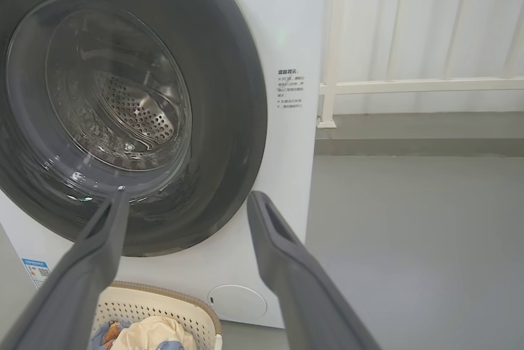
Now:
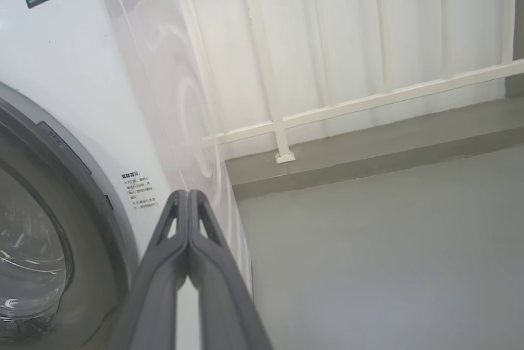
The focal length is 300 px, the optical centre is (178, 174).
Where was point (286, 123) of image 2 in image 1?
[338, 88]
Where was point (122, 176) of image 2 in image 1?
[278, 72]
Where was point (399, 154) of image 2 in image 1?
[439, 141]
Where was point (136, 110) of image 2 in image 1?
[321, 6]
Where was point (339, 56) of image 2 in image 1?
[408, 32]
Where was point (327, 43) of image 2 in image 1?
[400, 16]
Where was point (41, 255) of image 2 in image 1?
[137, 149]
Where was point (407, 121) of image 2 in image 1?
[450, 113]
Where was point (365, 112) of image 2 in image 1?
[412, 96]
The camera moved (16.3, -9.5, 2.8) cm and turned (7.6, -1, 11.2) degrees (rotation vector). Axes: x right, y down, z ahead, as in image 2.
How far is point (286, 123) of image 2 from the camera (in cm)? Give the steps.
In image 1: (338, 88)
Lens distortion: small
Without the rotation = (338, 88) rotated by (-7.6, 1, -11.2) degrees = (324, 100)
Shift in x = 324 − 286 = 38 px
Pixels from centre = 324 − 178 = 146 px
Depth = (focal length × move right − pixels from centre × move ahead) / shift = (300 × 16.3 − 146 × 2.8) / 38 = (4890 − 408.8) / 38 = 4481.2 / 38 = 117.9 cm
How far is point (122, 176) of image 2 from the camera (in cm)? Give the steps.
In image 1: (278, 72)
Lens distortion: small
Without the rotation = (278, 72) rotated by (-7.6, 1, -11.2) degrees = (263, 97)
Shift in x = 263 − 122 = 141 px
Pixels from centre = 263 − 178 = 85 px
Depth = (focal length × move right − pixels from centre × move ahead) / shift = (300 × 16.3 − 85 × 2.8) / 141 = (4890 − 238) / 141 = 4652 / 141 = 33.0 cm
